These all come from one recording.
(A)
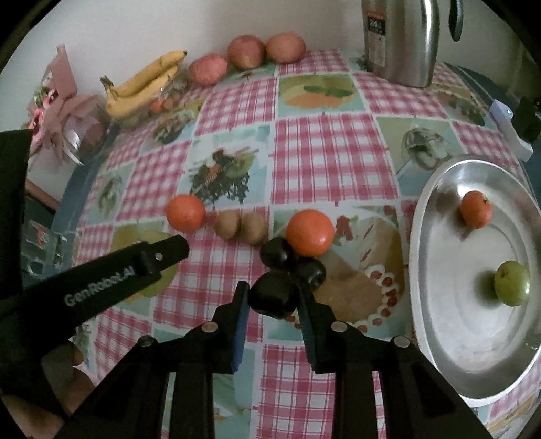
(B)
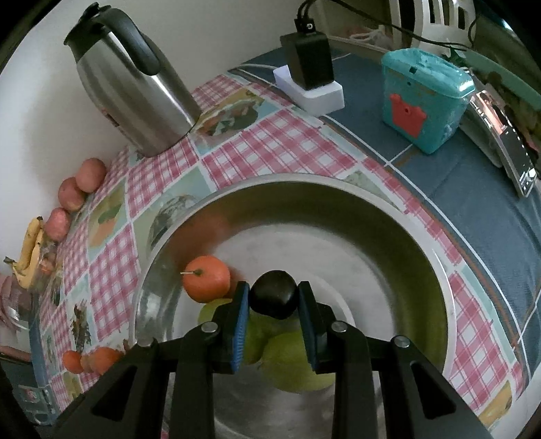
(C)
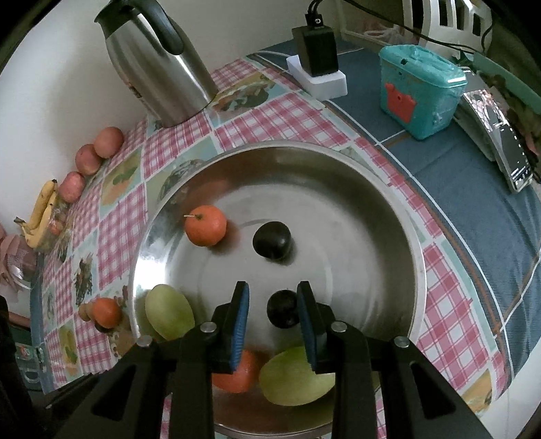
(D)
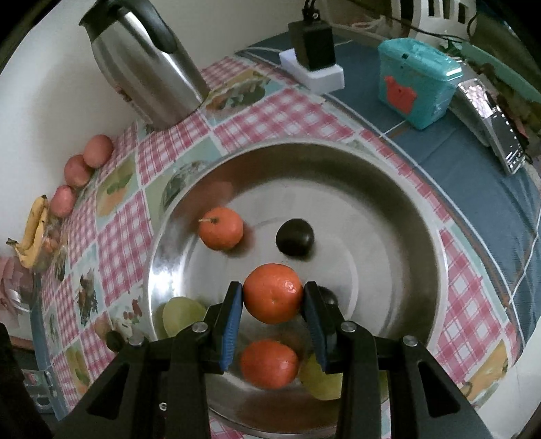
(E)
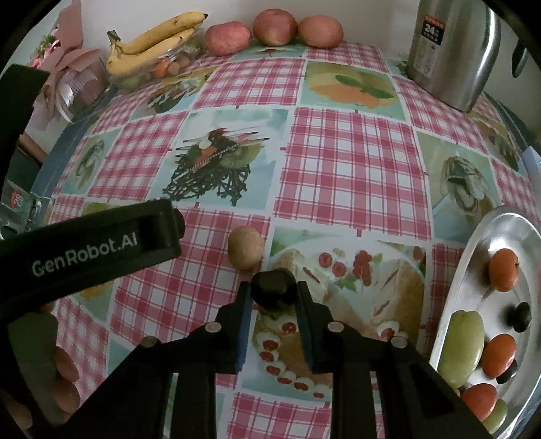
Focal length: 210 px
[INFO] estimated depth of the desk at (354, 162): 155 millimeters
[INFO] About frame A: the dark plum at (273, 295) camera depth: 107 millimeters
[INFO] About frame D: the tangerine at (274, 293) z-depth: 109 millimeters
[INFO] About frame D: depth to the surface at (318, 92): 226 millimeters
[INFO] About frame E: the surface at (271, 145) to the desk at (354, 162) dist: 70 millimeters
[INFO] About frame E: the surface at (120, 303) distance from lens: 135 millimeters
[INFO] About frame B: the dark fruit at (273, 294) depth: 108 millimeters
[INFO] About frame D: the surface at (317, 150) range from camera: 161 millimeters
